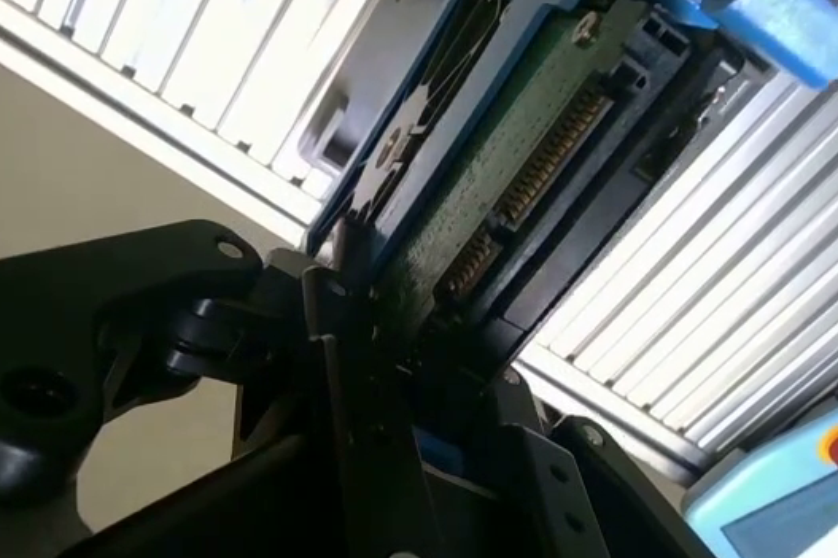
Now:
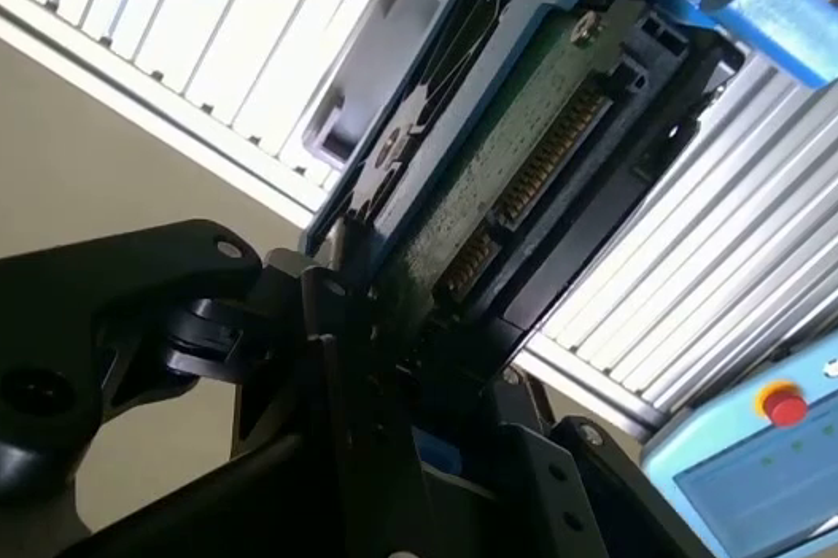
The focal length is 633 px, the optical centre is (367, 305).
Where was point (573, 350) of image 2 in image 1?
[608, 385]
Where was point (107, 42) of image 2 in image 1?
[68, 31]
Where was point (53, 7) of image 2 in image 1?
out of view
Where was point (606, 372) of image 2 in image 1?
[645, 409]
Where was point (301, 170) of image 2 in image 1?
[297, 182]
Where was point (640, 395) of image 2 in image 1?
[682, 433]
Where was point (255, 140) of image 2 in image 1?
[244, 147]
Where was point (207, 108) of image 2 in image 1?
[188, 110]
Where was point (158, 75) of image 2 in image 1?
[129, 71]
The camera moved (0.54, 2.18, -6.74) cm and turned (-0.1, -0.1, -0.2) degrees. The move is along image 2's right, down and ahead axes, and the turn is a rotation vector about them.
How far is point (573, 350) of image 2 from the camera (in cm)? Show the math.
Same point in image 1: (608, 385)
Lens distortion: small
Corrected for the turn = (608, 385) rotated by (0.1, 0.1, 0.2) degrees = (609, 385)
Shift in x = 609 - 573 = 36 px
Pixels from centre = 609 - 367 = 242 px
Depth = (focal length × move right - pixels from centre × move ahead) / shift = (633 × 0.54 - 242 × (-6.74)) / 36 = (341.82 - (-1631.08)) / 36 = 1972.9 / 36 = 54.8 cm
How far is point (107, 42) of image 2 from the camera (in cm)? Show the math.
Same point in image 1: (68, 31)
Lens distortion: small
Corrected for the turn = (68, 31) rotated by (0.1, 0.1, 0.2) degrees = (70, 29)
Shift in x = 70 - 107 = -37 px
Pixels from centre = 70 - 367 = -297 px
Depth = (focal length × move right - pixels from centre × move ahead) / shift = (633 × 0.54 - (-297) × (-6.74)) / (-37) = (341.82 - 2001.78) / (-37) = -1659.96 / (-37) = 44.9 cm
